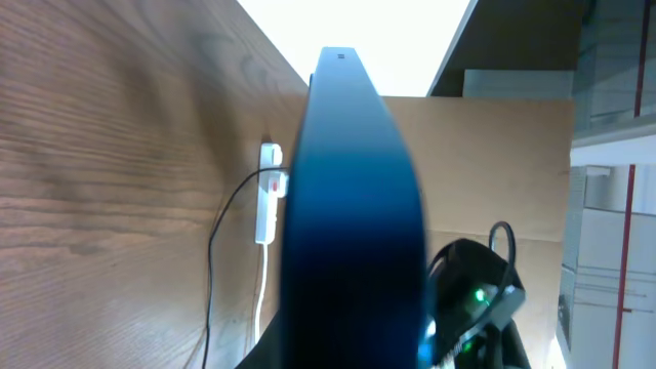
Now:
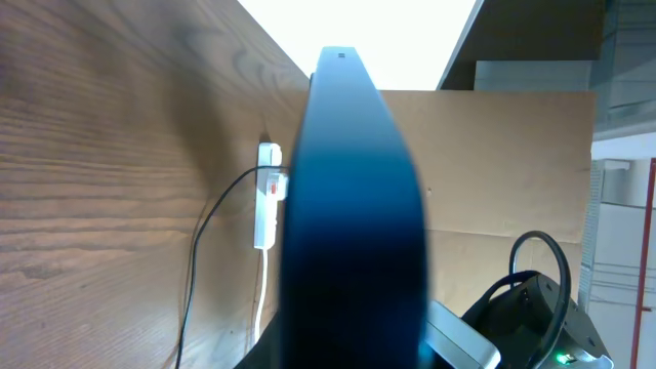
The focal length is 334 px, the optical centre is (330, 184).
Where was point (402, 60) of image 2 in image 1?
[395, 68]
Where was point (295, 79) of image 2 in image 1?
[295, 85]
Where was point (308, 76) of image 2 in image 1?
[306, 81]
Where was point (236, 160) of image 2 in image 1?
[242, 158]
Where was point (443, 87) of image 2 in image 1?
[433, 94]
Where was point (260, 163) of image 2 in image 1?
[263, 162]
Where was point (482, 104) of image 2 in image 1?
[471, 110]
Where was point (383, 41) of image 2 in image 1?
[378, 50]
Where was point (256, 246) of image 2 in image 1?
[257, 241]
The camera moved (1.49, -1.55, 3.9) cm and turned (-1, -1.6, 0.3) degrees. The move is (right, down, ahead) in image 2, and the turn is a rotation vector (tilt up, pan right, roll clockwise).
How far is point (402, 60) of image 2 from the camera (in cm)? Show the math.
In image 1: (395, 68)
Lens distortion: small
Corrected for the turn = (395, 68) rotated by (1, 1.6, -0.3) degrees = (405, 60)
Disparity in x = 405 - 402 = 3 px, too small to triangulate
Depth ≈ 75.0 cm
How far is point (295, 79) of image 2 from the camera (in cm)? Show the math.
In image 1: (295, 85)
Lens distortion: small
Corrected for the turn = (295, 85) rotated by (1, 1.6, -0.3) degrees = (304, 79)
Disparity in x = 304 - 295 = 9 px, too small to triangulate
Depth ≈ 82.2 cm
